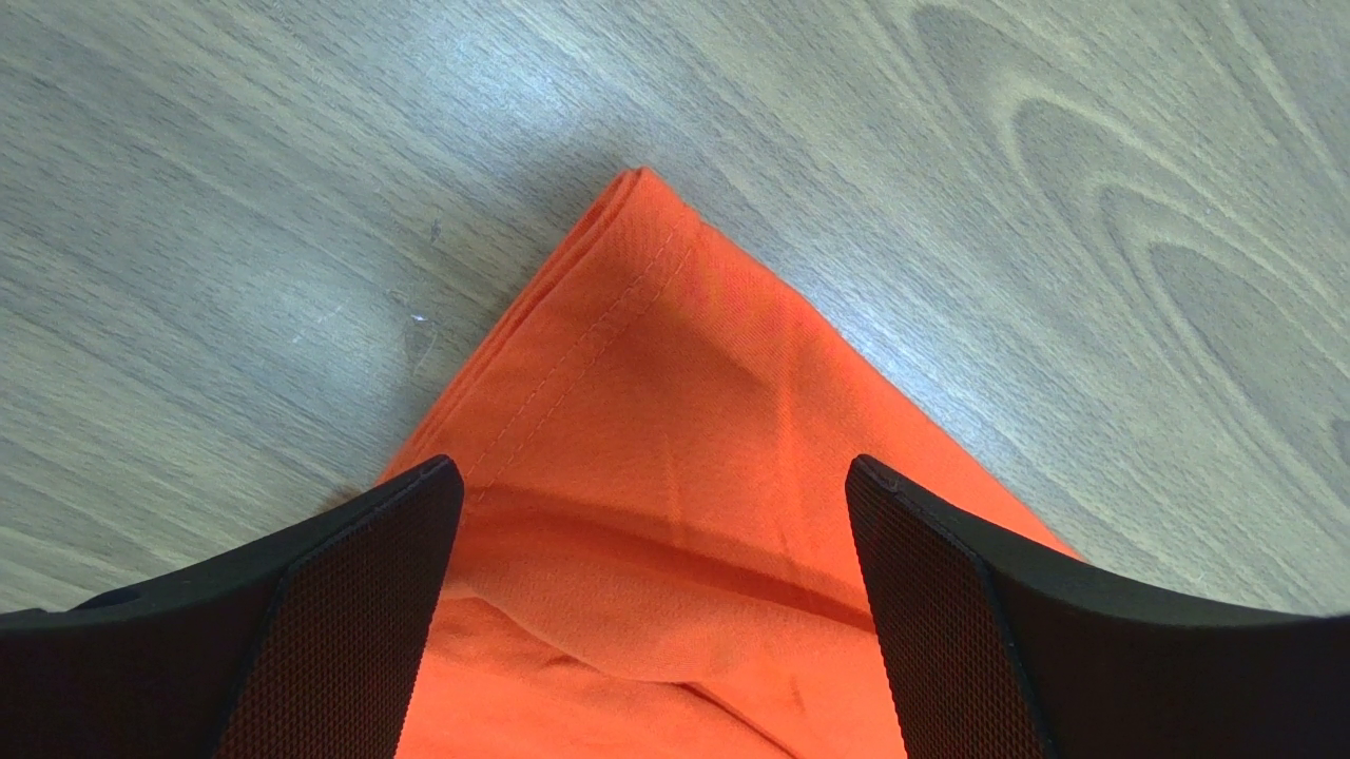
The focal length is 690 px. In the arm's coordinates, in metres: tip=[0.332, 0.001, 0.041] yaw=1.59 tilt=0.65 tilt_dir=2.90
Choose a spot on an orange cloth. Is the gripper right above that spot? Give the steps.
Orange cloth: pixel (654, 420)
Spot straight below the gripper: (638, 440)
Gap right in the picture ≈ 0.004 m
Gap up in the picture ≈ 0.006 m
Picture right, in the arm's axes = (cos(yaw), sin(yaw)) = (cos(1.59), sin(1.59)) = (-0.019, 1.000)
Picture up, in the arm's axes = (-sin(yaw), cos(yaw)) = (-1.000, -0.019)
Move = gap right × picture right + gap up × picture up = 0.004 × (-0.019, 1.000) + 0.006 × (-1.000, -0.019) = (-0.006, 0.004) m
Goal = tip + move = (0.332, 0.001) + (-0.006, 0.004) = (0.326, 0.005) m
Distance to move = √((-0.006)² + 0.004²) = 0.007 m
Lined up (within 0.02 m)? 0.007 < 0.02, so yes
